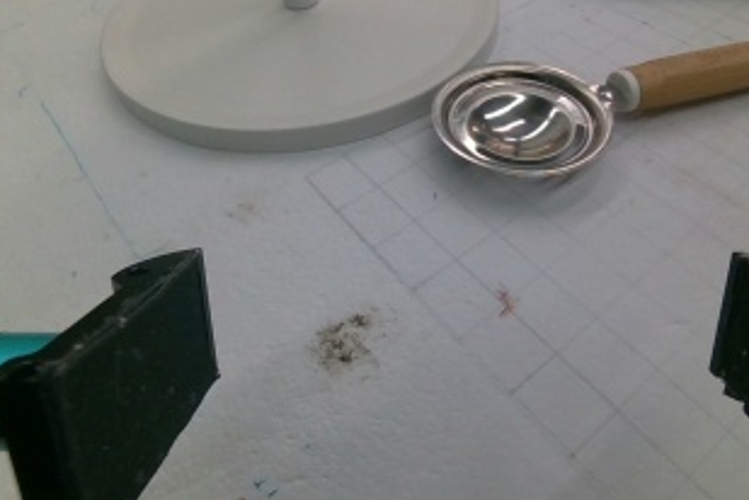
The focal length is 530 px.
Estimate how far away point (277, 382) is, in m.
0.165
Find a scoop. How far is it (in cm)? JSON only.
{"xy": [522, 117], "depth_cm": 21.6}
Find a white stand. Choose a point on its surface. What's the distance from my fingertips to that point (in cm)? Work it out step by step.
Where the fingertips would meet: at (454, 276), depth ≈ 11.4 cm
White stand: at (258, 66), depth ≈ 24.9 cm
Forward = object depth - fingertip depth = 24.9 - 11.4 = 13.5 cm
Right of the fingertips ≈ -8.2 cm
Down from the fingertips ≈ -9.1 cm
Distance = sqrt(forward^2 + right^2 + down^2) = sqrt(13.5^2 + (-8.2)^2 + (-9.1)^2) = 18.2 cm
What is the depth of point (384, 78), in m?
0.238
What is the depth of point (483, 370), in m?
0.164
